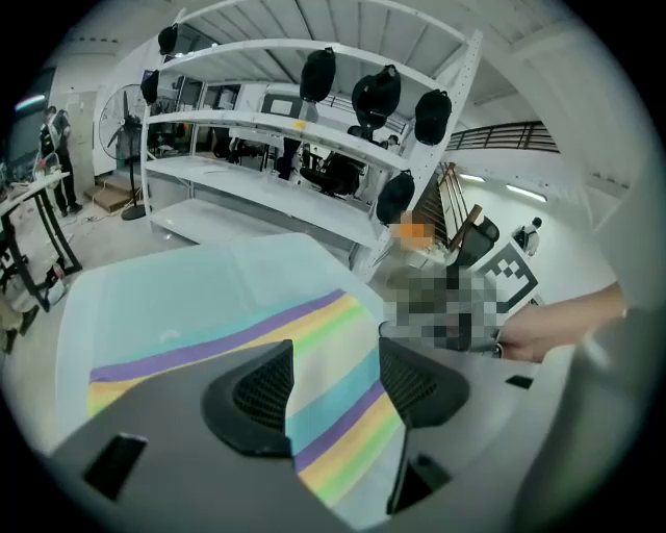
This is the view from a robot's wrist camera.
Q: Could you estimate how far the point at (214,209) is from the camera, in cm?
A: The point at (214,209) sits about 133.3 cm away.
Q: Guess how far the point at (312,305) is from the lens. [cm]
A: Roughly 28.8 cm.
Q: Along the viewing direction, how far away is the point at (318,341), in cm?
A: I'd say 23.4 cm.
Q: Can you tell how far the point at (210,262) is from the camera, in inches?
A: About 10.7 in from the camera.
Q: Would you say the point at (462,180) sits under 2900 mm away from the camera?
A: no
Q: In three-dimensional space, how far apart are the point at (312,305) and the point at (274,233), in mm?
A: The distance is about 1243 mm.
